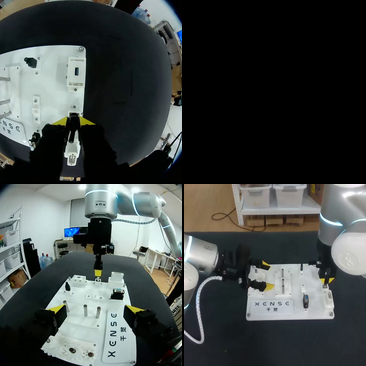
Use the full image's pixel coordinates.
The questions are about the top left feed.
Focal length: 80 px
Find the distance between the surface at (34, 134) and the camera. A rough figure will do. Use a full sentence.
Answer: The estimated depth of the surface at (34, 134) from the camera is 116 mm.
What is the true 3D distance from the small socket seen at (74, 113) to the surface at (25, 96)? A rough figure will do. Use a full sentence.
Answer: As the crow flies, the small socket seen at (74, 113) to the surface at (25, 96) is 107 mm.
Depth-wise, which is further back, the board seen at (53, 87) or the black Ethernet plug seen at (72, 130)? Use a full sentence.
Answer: In this photo, of the board seen at (53, 87) and the black Ethernet plug seen at (72, 130), the more distant one is the board.
